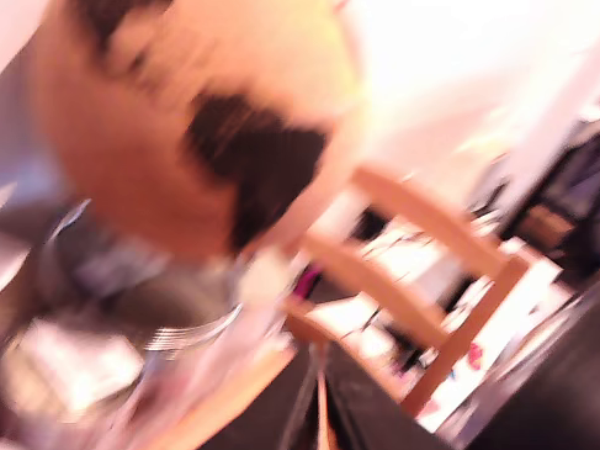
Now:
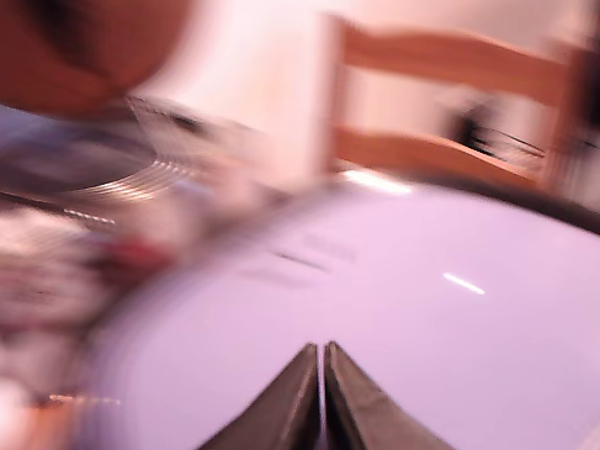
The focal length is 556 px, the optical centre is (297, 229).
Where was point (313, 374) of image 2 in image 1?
on the gripper
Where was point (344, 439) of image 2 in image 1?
on the gripper
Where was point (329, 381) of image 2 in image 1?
on the gripper
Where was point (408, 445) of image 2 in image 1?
on the gripper
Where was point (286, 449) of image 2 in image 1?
on the gripper
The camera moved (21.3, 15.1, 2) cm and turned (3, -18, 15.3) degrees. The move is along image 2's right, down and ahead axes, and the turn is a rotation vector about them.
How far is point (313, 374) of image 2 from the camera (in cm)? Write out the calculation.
In image 1: it moves with the camera, so can't triangulate
Depth ≈ 11.2 cm
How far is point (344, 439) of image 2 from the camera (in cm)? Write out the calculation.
In image 1: it moves with the camera, so can't triangulate
Depth ≈ 9.6 cm
